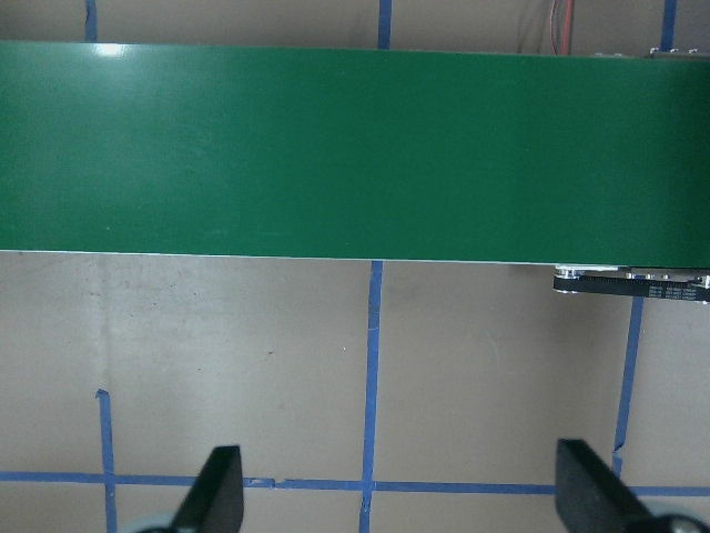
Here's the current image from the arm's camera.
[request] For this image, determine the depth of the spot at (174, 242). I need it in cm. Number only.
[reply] 37.8
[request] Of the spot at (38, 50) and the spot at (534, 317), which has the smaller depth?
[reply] spot at (38, 50)
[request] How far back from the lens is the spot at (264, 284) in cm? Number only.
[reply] 45.9
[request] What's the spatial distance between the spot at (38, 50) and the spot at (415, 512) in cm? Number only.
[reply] 49.9
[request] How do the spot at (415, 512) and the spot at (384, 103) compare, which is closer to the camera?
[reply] spot at (384, 103)
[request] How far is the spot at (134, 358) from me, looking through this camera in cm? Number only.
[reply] 46.9
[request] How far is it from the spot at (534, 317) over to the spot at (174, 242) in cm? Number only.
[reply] 31.3
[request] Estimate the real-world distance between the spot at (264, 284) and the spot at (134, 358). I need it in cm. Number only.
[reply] 13.8
